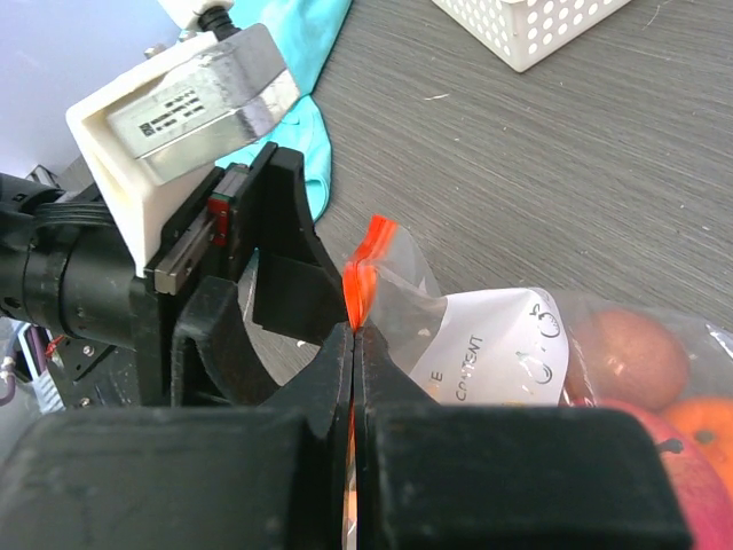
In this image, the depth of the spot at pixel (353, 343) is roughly 125 millimeters.
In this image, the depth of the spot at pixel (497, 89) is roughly 417 millimeters.
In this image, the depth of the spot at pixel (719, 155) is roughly 318 millimeters.
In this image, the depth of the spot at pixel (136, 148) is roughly 122 millimeters.
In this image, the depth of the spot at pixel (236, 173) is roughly 178 millimeters.
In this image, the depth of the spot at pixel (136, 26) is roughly 662 millimeters.
